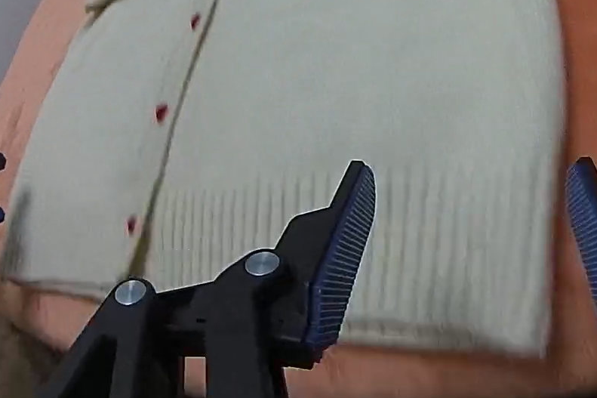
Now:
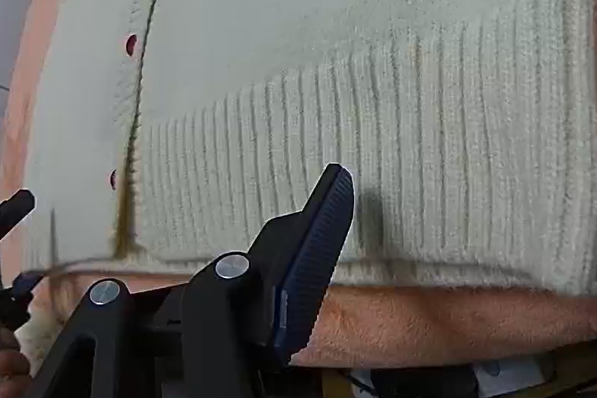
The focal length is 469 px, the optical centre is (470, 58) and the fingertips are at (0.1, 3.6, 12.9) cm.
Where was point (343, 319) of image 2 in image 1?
[331, 369]
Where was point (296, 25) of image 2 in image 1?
[323, 139]
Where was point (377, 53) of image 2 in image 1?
[394, 179]
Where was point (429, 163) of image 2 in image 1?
[425, 259]
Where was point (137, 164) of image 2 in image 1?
[158, 218]
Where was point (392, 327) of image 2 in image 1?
[372, 378]
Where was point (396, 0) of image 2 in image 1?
[409, 138]
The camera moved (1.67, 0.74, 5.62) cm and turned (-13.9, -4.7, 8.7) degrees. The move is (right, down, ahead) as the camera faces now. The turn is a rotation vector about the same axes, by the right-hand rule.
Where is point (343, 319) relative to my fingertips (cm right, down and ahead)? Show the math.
In image 1: (331, 369)
Lens distortion: too large to triangulate
Depth by eye: about 14.3 cm
Right of the camera: about -4.5 cm
Down from the camera: about 9.2 cm
Offset = (right, down, depth) - fingertips = (-4.5, 9.2, 14.3) - (0.1, 3.6, 12.9) = (-4.6, 5.6, 1.4) cm
Between the fingers? no
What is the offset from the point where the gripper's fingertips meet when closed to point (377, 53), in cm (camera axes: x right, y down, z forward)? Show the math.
In image 1: (394, 179)
Lens distortion: small
Corrected for the turn = (394, 179) rotated by (13.9, 4.7, -8.7) degrees = (445, 69)
Parallax in x = 445 - 377 = 68 px
Pixels from centre = 445 - 470 = -25 px
Depth = (focal length * move right - pixels from centre * move ahead) / parallax = (469 * 1.67 - (-25) * 5.62) / 68 = (783.23 - (-140.5)) / 68 = 923.73 / 68 = 13.6 cm
Right of the camera = (x - centre x) * depth / focal length = (377 - 470) * 13.6 / 469 = -2.7 cm
Down from the camera = (y - centre y) * depth / focal length = (53 - 58) * 13.6 / 469 = -0.1 cm
Offset = (right, down, depth) - fingertips = (-2.7, -0.1, 13.6) - (0.1, 3.6, 12.9) = (-2.8, -3.7, 0.7) cm
Between the fingers? no
